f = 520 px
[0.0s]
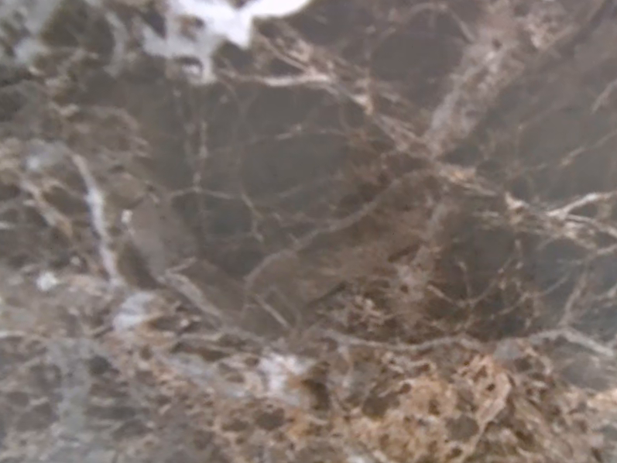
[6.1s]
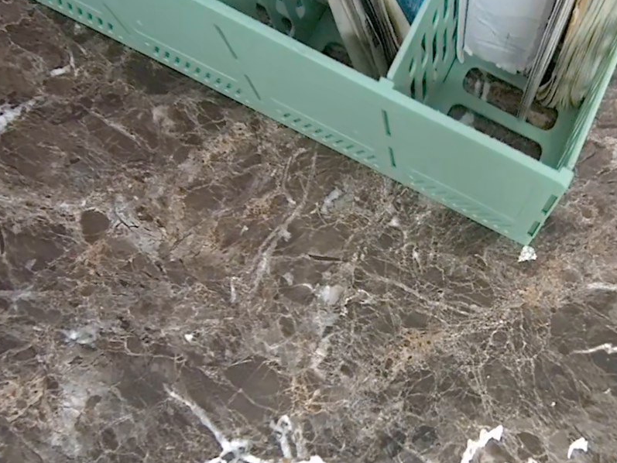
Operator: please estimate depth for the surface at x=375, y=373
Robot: 0.275 m.
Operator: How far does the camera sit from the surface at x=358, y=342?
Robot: 0.281 m.
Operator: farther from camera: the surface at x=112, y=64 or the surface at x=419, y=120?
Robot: The surface at x=112, y=64.
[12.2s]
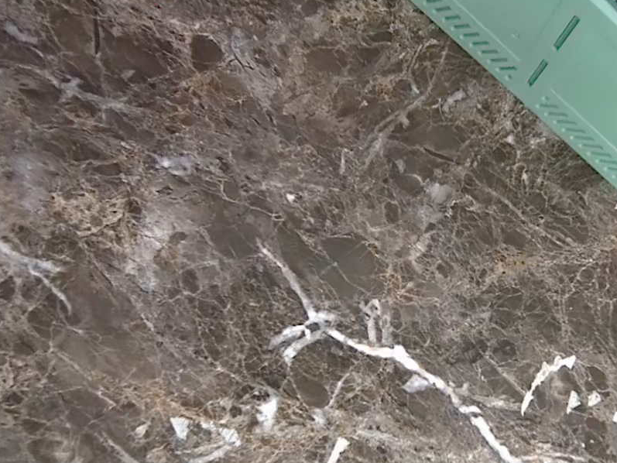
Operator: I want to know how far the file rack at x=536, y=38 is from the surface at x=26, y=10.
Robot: 0.245 m.
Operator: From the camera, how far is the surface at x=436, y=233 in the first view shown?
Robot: 0.085 m.
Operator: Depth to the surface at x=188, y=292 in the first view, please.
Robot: 0.093 m.
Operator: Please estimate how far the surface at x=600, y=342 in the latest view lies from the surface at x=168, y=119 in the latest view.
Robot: 0.252 m.
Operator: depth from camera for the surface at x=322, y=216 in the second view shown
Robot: 0.304 m.
